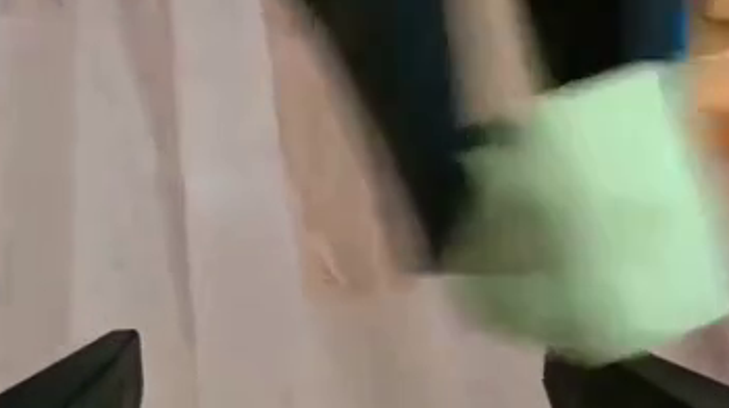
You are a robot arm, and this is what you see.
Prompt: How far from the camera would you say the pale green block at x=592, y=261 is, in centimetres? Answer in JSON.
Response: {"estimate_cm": 7.2}

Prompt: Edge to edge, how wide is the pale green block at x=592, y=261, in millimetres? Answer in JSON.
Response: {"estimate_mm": 29}

